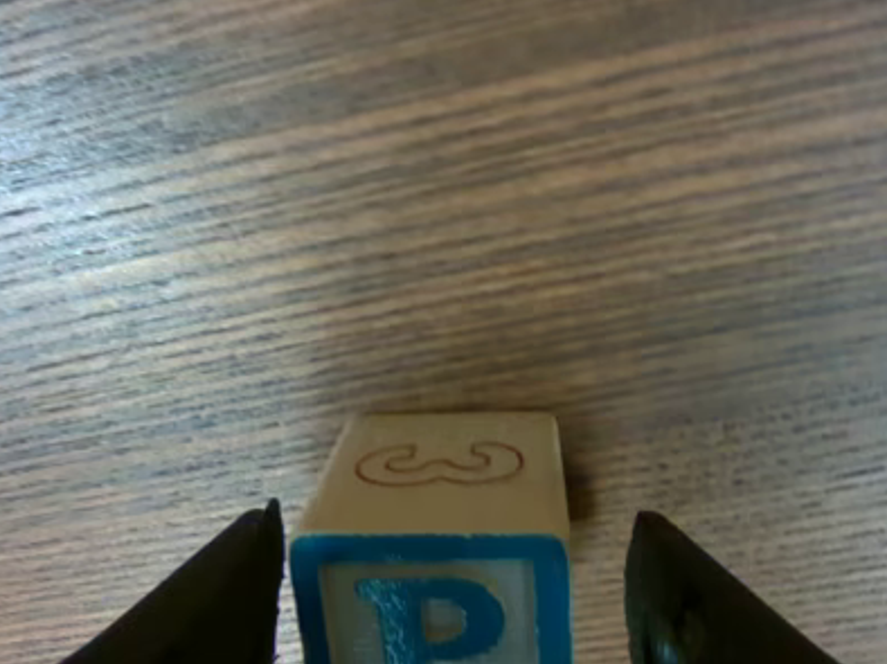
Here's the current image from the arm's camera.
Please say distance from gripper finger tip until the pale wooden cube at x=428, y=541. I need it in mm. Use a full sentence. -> The Euclidean distance from the gripper fingertips to the pale wooden cube at x=428, y=541 is 22 millimetres.
